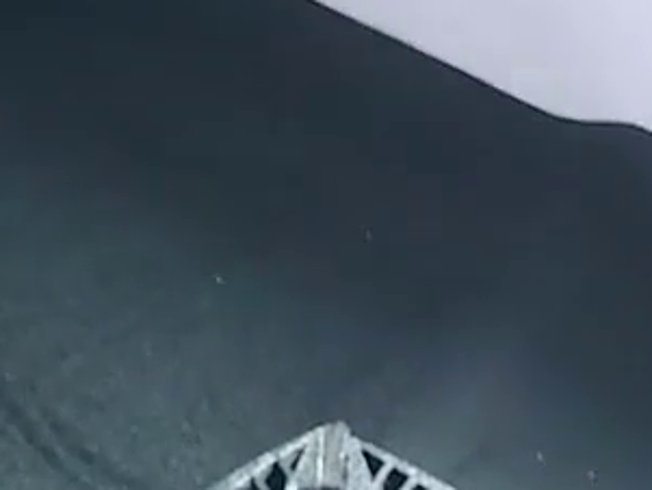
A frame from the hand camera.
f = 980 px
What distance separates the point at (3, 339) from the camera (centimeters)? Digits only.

28.0

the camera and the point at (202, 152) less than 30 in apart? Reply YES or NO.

YES

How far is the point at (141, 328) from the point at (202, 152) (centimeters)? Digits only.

9.4

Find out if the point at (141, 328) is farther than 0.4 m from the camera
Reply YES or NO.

NO

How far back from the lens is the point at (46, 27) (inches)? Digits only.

16.1

